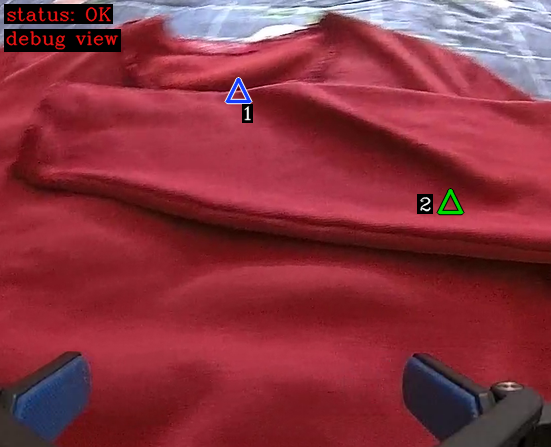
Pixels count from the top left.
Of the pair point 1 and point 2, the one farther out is point 1.
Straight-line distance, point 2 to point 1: 154 millimetres.
